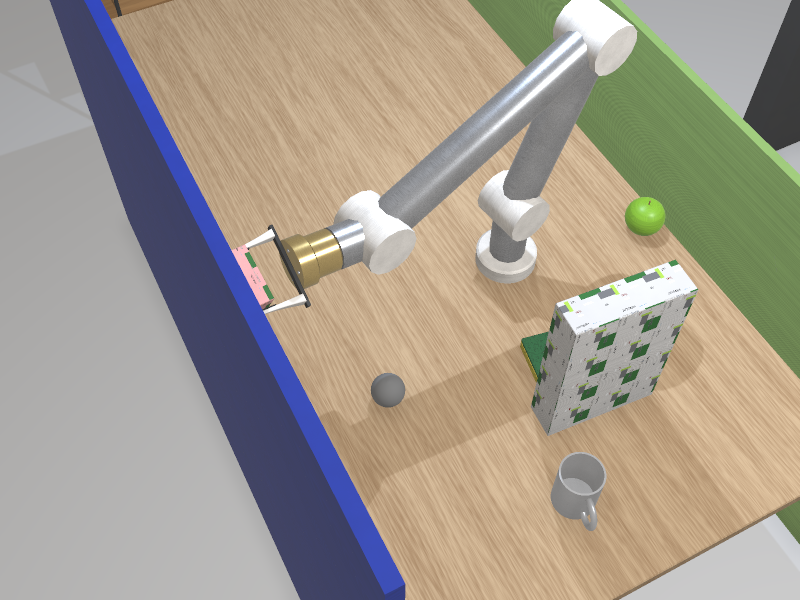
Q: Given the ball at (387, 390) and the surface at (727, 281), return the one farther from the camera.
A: surface at (727, 281)
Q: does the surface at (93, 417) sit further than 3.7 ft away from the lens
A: yes
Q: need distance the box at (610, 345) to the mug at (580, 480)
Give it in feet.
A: 0.8
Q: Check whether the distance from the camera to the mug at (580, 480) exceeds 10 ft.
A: no
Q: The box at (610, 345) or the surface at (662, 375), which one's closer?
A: box at (610, 345)
